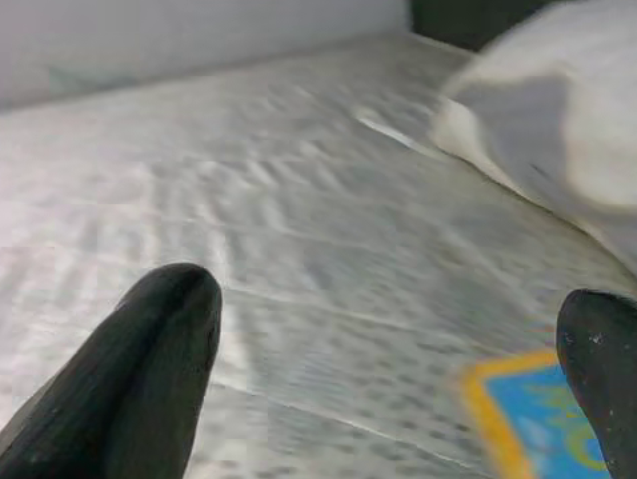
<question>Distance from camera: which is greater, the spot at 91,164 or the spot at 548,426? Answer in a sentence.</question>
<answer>That would be the spot at 91,164.</answer>
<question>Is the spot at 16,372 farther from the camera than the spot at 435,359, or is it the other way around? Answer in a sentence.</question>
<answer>The spot at 16,372 is the farther one.</answer>
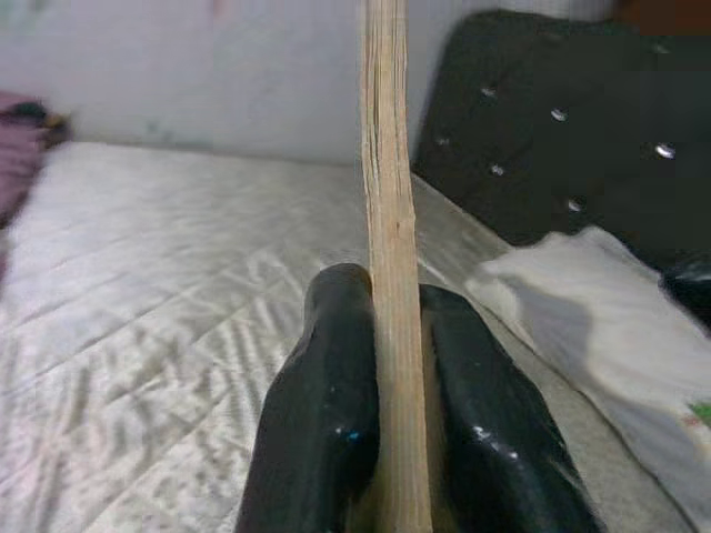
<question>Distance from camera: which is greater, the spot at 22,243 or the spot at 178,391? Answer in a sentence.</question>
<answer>That would be the spot at 22,243.</answer>
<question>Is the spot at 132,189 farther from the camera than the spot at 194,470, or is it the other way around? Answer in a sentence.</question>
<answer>The spot at 132,189 is the farther one.</answer>
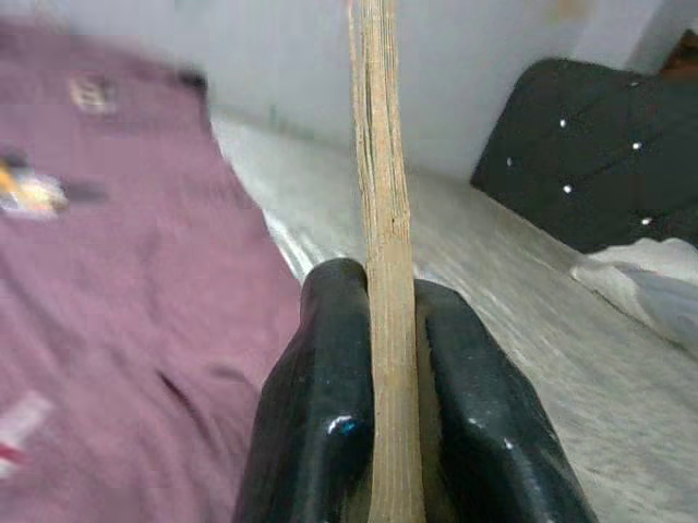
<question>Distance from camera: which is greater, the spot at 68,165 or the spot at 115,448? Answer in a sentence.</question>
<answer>That would be the spot at 68,165.</answer>
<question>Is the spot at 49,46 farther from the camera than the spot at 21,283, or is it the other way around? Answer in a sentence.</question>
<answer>The spot at 49,46 is the farther one.</answer>
